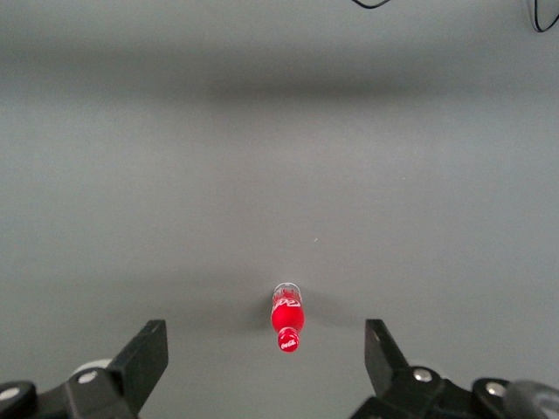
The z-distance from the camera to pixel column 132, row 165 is 62 cm.
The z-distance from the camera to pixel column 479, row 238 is 63 cm.
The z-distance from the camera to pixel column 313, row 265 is 64 cm.
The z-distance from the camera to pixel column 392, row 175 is 62 cm.
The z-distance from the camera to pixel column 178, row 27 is 59 cm.
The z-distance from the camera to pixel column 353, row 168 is 62 cm.
